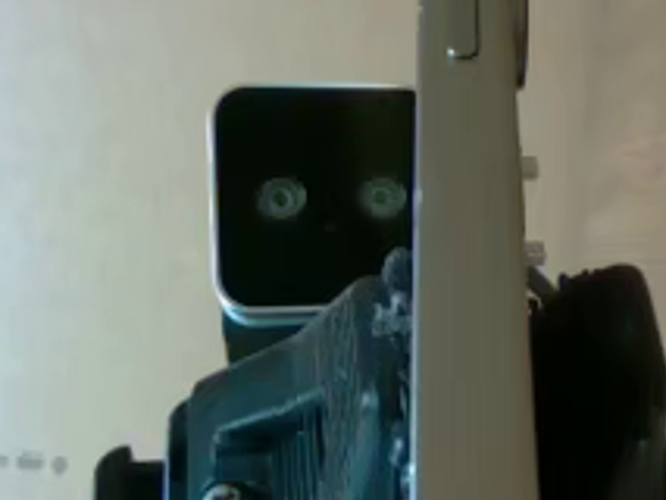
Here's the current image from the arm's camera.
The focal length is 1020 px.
distance from the phone at [470, 251] to point [614, 26]? 84.2 centimetres
Which of these is closer to the viewer: point [126, 173] or point [467, 348]? point [467, 348]
What depth would a depth sensor at the camera report for point [592, 220]? 85.8 centimetres
